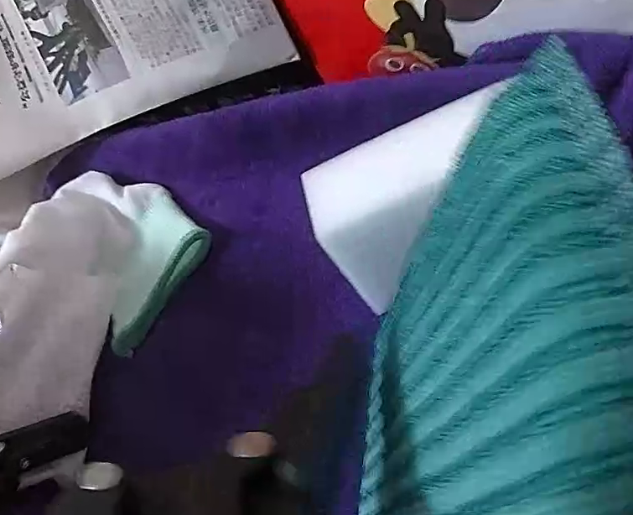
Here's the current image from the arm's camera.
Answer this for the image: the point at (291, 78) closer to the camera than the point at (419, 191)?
no

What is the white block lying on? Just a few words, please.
a purple cloth

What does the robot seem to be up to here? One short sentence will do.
It seems to be reaching toward the items laid out in front of it, though which one it's after isn't clear.

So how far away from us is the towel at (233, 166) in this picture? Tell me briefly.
25.0 cm or so.

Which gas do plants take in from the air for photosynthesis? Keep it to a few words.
carbon dioxide

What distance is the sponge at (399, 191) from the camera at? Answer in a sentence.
I'd estimate 14.2 cm.

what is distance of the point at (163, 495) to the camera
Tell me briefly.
Estimated at 8.2 cm.

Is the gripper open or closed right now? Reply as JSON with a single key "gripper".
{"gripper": "open"}

